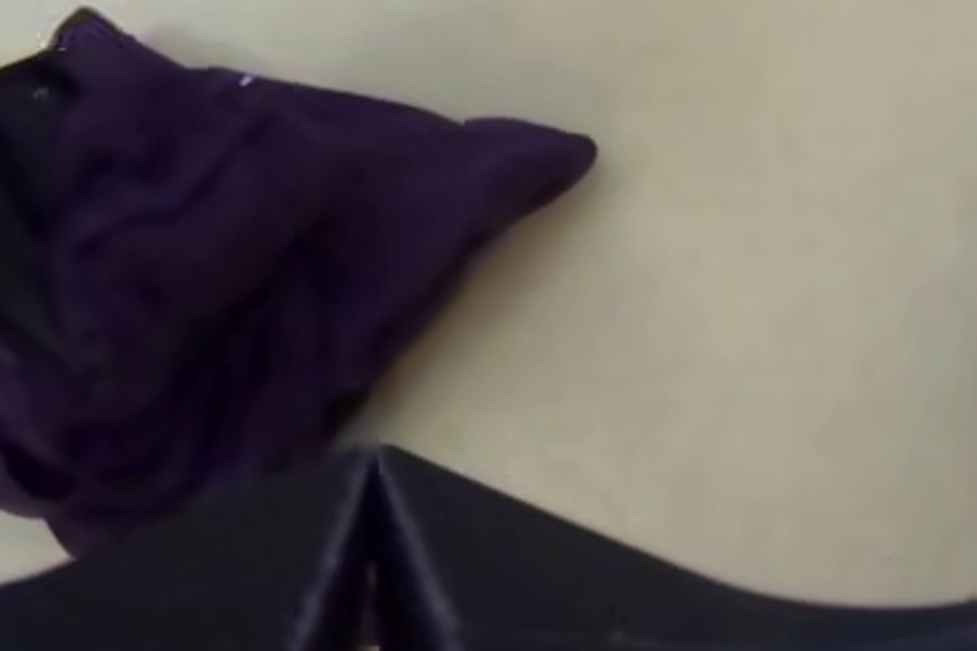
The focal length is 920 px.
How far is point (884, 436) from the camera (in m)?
0.275
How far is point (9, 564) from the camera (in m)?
0.347
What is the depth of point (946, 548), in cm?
25.2
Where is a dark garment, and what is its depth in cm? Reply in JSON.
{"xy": [276, 209], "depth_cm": 31.3}
